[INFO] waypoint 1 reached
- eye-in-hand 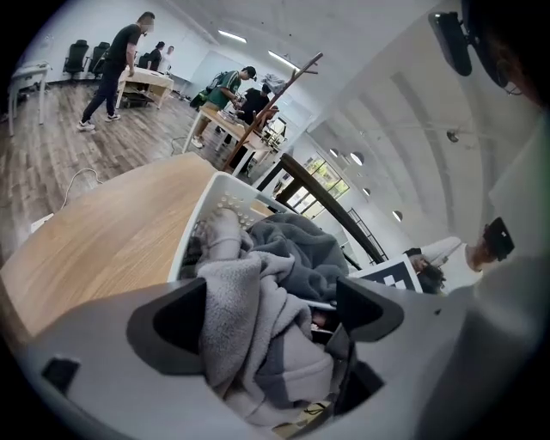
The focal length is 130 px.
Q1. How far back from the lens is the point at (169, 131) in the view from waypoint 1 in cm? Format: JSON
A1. {"estimate_cm": 174}

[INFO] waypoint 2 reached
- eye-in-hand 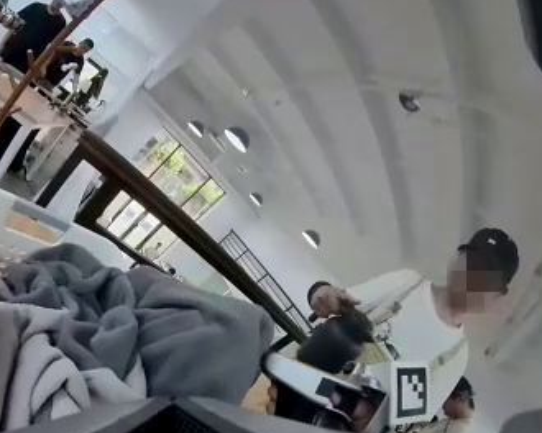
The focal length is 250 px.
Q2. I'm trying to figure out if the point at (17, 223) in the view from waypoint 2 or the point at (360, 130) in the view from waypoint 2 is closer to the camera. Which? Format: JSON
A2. {"estimate": "point at (17, 223) in the view from waypoint 2"}

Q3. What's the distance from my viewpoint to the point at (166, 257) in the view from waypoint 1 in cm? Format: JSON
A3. {"estimate_cm": 24}

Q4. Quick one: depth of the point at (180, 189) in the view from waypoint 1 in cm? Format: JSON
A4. {"estimate_cm": 38}

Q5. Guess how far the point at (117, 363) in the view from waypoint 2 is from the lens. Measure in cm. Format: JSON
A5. {"estimate_cm": 15}

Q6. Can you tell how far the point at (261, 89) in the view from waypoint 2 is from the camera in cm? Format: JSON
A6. {"estimate_cm": 495}

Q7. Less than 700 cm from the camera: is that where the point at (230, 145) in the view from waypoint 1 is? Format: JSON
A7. {"estimate": true}

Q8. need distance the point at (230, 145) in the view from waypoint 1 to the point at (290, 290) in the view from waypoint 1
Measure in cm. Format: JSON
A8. {"estimate_cm": 376}

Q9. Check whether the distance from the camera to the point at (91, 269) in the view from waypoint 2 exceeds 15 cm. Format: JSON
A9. {"estimate": true}

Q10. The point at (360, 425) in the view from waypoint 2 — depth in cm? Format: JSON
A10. {"estimate_cm": 21}

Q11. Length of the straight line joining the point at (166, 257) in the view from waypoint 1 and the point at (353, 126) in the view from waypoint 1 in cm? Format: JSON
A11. {"estimate_cm": 586}

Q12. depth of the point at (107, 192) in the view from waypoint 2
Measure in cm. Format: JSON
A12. {"estimate_cm": 68}

